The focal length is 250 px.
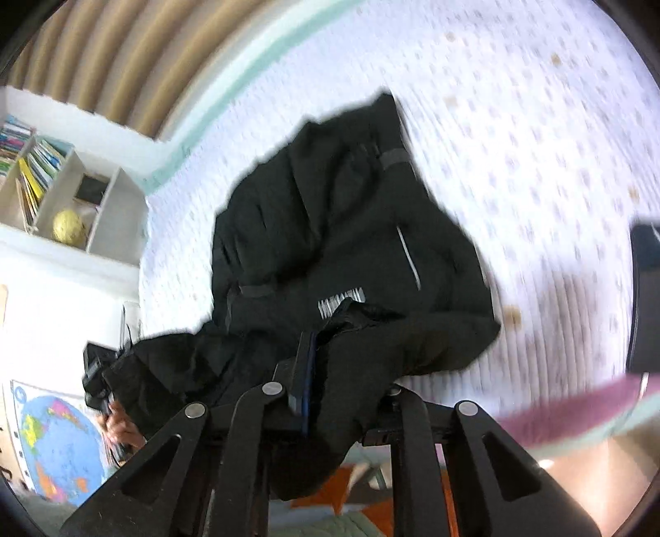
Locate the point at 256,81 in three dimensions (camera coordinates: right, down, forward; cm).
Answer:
(-28.6, -75.9, 75.0)

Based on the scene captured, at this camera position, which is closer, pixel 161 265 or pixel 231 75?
pixel 231 75

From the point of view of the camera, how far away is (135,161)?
972mm

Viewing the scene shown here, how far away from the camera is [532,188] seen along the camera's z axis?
0.23 m

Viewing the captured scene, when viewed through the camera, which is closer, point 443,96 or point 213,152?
point 443,96

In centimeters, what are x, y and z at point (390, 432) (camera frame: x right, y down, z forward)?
(1.9, 5.0, 6.8)

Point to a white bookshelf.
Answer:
(62, 194)

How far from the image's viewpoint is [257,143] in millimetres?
643

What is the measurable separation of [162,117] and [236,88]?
368 millimetres

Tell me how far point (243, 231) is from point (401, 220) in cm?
25.6

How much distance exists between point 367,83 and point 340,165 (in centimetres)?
26.2

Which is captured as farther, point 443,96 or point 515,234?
point 443,96

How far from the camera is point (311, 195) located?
0.36 m

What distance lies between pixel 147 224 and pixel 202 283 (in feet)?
2.71

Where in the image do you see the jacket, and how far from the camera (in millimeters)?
(342, 244), 361 millimeters

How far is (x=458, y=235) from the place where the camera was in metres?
0.26

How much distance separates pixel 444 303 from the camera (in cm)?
24.9

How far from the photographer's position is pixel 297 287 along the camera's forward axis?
396 mm

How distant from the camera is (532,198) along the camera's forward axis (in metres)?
0.23
